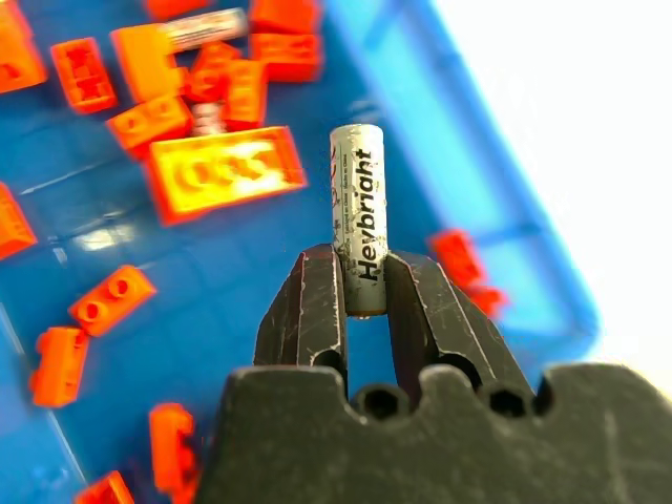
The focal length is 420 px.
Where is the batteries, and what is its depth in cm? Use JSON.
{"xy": [357, 201], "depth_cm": 10.7}
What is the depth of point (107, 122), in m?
0.187
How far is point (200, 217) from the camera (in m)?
0.189
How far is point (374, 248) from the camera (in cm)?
10.5
